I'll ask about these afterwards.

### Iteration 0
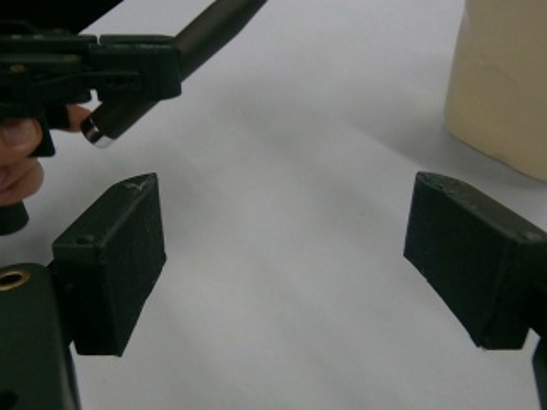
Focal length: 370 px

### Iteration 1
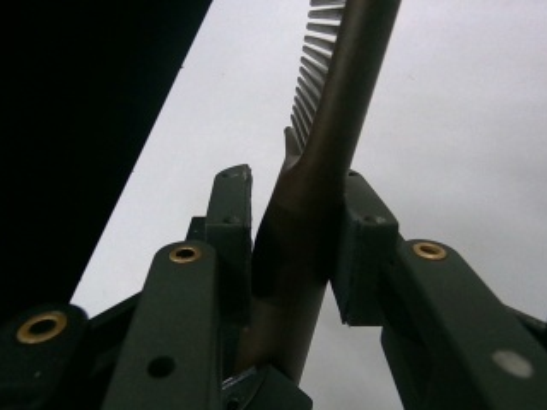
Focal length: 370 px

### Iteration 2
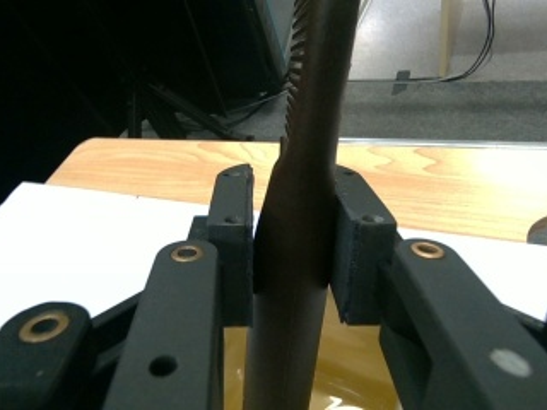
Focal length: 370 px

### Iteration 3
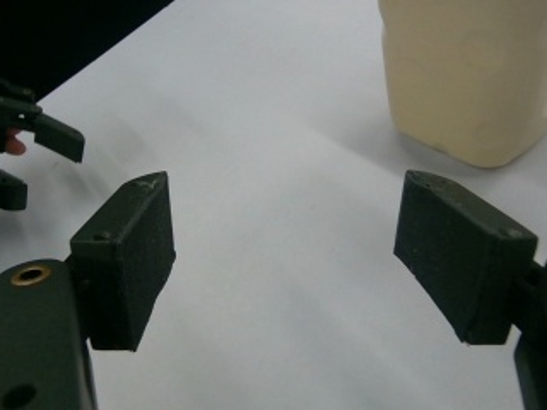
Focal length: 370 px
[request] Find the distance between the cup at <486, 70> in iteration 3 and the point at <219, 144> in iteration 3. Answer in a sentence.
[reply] The cup at <486, 70> in iteration 3 and the point at <219, 144> in iteration 3 are 19.5 centimeters apart.
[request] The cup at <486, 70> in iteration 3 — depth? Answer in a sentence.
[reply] The depth at the cup at <486, 70> in iteration 3 is 16.5 centimeters.
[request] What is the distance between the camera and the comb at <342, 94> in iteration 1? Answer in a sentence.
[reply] Seen from the camera, the comb at <342, 94> in iteration 1 lies at a depth of 7.9 centimeters.
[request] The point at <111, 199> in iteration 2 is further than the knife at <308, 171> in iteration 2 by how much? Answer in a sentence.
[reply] Behind the knife at <308, 171> in iteration 2, at a greater camera distance, sits the point at <111, 199> in iteration 2, by 29.4 centimeters.
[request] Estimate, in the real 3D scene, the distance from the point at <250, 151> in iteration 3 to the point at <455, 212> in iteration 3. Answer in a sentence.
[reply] The estimated distance from the point at <455, 212> in iteration 3 to the point at <250, 151> in iteration 3 is 21.6 centimeters.
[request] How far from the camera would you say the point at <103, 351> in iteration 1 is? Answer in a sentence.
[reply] Measured from the camera, the point at <103, 351> in iteration 1 is 6.7 centimeters away.
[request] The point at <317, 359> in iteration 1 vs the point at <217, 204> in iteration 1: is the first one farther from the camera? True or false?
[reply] true
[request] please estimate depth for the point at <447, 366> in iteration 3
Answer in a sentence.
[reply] From where the picture was taken, the point at <447, 366> in iteration 3 is about 16.8 centimeters away.
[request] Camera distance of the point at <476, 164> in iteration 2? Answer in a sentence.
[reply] From the look of it, the point at <476, 164> in iteration 2 is 30.3 centimeters from the camera.
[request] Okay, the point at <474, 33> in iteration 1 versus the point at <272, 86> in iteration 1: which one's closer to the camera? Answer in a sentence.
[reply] The point at <474, 33> in iteration 1 and the point at <272, 86> in iteration 1 differ in depth, and the closer of them is the point at <474, 33> in iteration 1.
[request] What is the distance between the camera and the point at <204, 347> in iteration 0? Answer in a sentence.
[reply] The depth at the point at <204, 347> in iteration 0 is 20.8 centimeters.
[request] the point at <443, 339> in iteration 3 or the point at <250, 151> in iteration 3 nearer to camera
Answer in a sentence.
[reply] Of the two, the point at <443, 339> in iteration 3 and the point at <250, 151> in iteration 3, the one nearest the camera is the point at <443, 339> in iteration 3.
